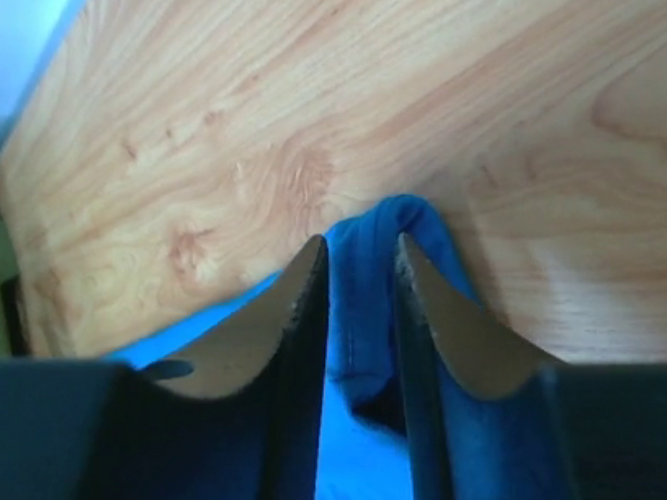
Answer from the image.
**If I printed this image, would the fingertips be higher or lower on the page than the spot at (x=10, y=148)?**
Lower

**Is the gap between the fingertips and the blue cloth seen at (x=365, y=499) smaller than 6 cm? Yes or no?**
No

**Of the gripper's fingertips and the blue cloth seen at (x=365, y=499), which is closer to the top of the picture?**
The gripper's fingertips

